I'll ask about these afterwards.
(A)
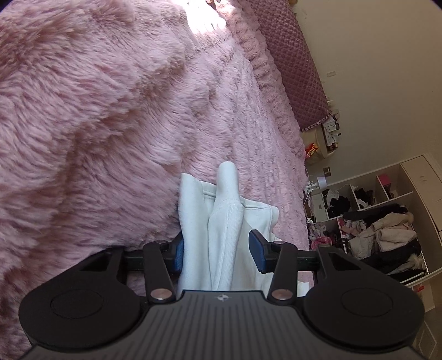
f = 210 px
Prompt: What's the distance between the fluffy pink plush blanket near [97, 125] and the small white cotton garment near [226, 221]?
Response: 9.4 cm

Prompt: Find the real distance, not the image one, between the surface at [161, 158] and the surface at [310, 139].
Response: 199.9 cm

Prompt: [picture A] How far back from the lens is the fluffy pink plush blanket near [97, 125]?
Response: 8.4 cm

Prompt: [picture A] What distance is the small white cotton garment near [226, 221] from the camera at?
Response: 12.9 cm

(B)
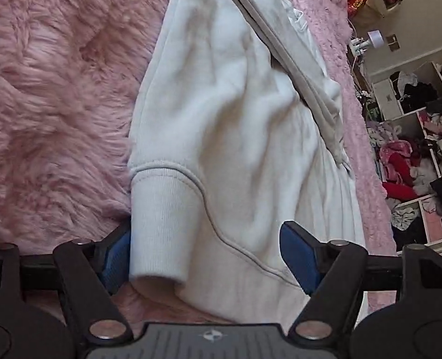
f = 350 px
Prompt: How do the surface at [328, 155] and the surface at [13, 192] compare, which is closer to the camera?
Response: the surface at [13, 192]

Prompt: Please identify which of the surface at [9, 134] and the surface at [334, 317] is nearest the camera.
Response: the surface at [334, 317]

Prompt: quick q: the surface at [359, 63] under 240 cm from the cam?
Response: yep

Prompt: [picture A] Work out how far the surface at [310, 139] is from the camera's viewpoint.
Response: 185.6 cm

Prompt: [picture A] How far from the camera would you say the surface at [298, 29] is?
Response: 126.0 cm

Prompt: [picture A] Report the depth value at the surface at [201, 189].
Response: 14.6 cm

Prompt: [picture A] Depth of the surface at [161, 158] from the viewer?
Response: 12.6 cm

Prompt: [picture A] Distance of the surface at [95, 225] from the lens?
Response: 7.4 cm

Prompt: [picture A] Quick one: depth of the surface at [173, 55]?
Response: 18.2 cm

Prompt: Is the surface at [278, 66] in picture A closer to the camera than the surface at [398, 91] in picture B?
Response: yep

